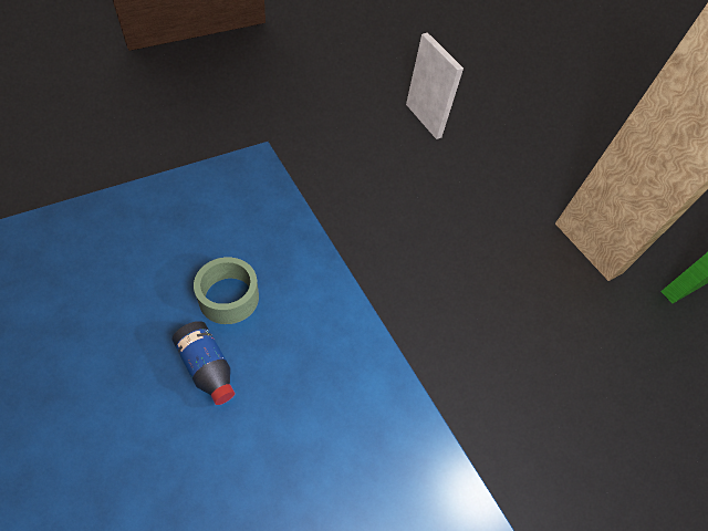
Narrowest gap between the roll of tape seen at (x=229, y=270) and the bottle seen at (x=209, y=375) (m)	0.02
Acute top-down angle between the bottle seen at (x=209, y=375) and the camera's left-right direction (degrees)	56
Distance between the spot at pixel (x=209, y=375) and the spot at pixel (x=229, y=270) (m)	0.19
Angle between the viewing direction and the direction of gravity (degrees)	34
